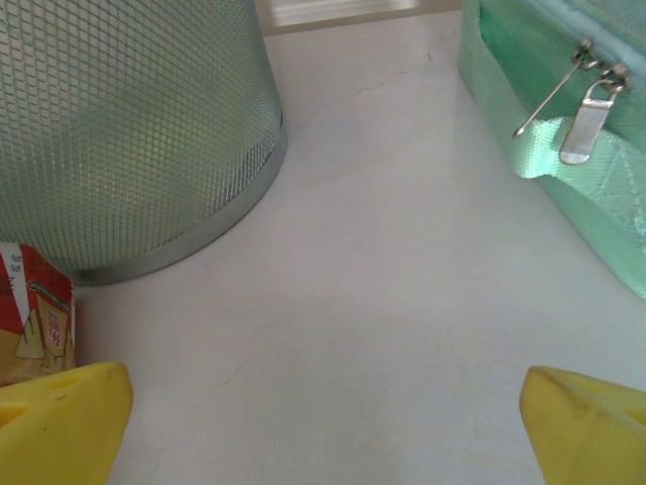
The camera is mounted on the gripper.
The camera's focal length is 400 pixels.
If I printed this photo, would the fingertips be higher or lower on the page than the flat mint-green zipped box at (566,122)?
lower
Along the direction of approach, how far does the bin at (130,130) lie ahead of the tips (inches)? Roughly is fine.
4 in
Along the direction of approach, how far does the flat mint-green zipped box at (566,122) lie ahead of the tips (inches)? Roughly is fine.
4 in
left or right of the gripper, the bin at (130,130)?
left
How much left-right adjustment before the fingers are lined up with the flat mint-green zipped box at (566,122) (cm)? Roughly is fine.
9 cm right
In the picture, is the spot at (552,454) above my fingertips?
no
